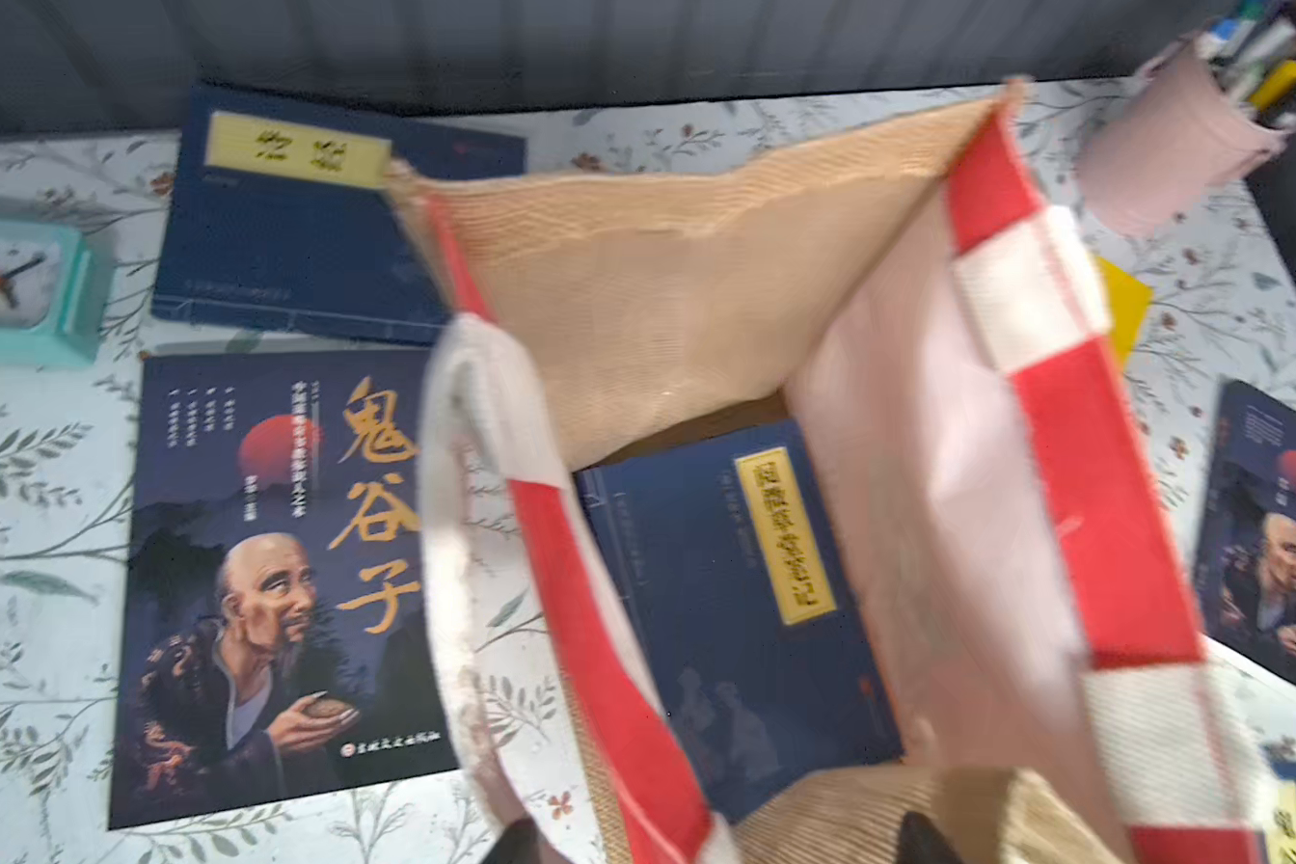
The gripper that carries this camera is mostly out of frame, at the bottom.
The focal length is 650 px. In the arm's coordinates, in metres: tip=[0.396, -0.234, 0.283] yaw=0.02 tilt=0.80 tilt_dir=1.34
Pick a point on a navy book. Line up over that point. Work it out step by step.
Navy book: at (286, 249)
Spot straight below the gripper: (656, 797)
Error right in the picture ≈ -0.179 m
Error up in the picture ≈ 0.244 m
Picture right, in the arm's axes = (cos(yaw), sin(yaw)) = (cos(0.02), sin(0.02)) = (1.000, 0.020)
Picture up, in the arm's axes = (-sin(yaw), cos(yaw)) = (-0.020, 1.000)
Move = error right · picture right + error up · picture up = -0.179 · (1.000, 0.020) + 0.244 · (-0.020, 1.000) = (-0.184, 0.240) m
Target = tip + move = (0.396, -0.234) + (-0.184, 0.240) = (0.212, 0.006) m
Distance to move = √((-0.184)² + 0.240²) = 0.302 m
Lined up already (within 0.02 m)? 0.302 ≥ 0.02, so no
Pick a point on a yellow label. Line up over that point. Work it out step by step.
Yellow label: at (795, 566)
Spot straight below the gripper: (656, 797)
Error right in the picture ≈ 0.109 m
Error up in the picture ≈ 0.085 m
Picture right, in the arm's axes = (cos(yaw), sin(yaw)) = (cos(0.02), sin(0.02)) = (1.000, 0.020)
Picture up, in the arm's axes = (-sin(yaw), cos(yaw)) = (-0.020, 1.000)
Move = error right · picture right + error up · picture up = 0.109 · (1.000, 0.020) + 0.085 · (-0.020, 1.000) = (0.107, 0.087) m
Target = tip + move = (0.396, -0.234) + (0.107, 0.087) = (0.503, -0.147) m
Distance to move = √(0.107² + 0.087²) = 0.138 m
Lined up already (within 0.02 m)? 0.138 ≥ 0.02, so no
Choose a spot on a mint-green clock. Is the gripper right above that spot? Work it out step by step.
Mint-green clock: at (11, 281)
Spot straight below the gripper: (656, 797)
Error right in the picture ≈ -0.282 m
Error up in the picture ≈ 0.197 m
Picture right, in the arm's axes = (cos(yaw), sin(yaw)) = (cos(0.02), sin(0.02)) = (1.000, 0.020)
Picture up, in the arm's axes = (-sin(yaw), cos(yaw)) = (-0.020, 1.000)
Move = error right · picture right + error up · picture up = -0.282 · (1.000, 0.020) + 0.197 · (-0.020, 1.000) = (-0.286, 0.191) m
Target = tip + move = (0.396, -0.234) + (-0.286, 0.191) = (0.110, -0.043) m
Distance to move = √((-0.286)² + 0.191²) = 0.344 m
Lined up (within 0.02 m)? 0.344 ≥ 0.02, so no
